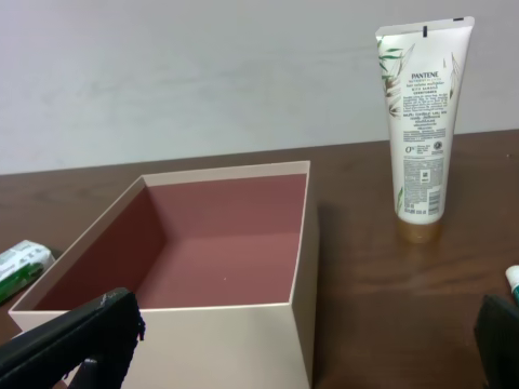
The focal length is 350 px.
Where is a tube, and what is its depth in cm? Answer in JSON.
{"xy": [422, 48], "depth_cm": 28.7}
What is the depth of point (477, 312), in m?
0.28
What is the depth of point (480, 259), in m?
0.34
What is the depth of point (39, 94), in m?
0.62
